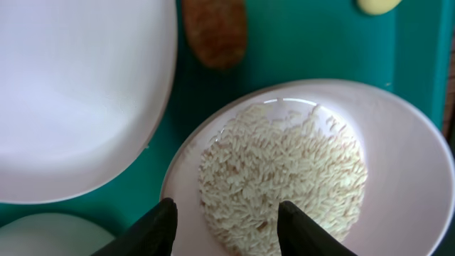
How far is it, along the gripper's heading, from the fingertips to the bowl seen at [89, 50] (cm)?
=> 5.1 cm
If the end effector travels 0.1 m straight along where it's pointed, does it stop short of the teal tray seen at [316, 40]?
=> No
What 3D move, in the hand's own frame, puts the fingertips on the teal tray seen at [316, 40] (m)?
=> Right by 0.045 m; up by 0.061 m; forward by 0.051 m
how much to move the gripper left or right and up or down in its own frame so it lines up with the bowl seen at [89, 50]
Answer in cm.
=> Left by 7.0 cm; up by 5.7 cm
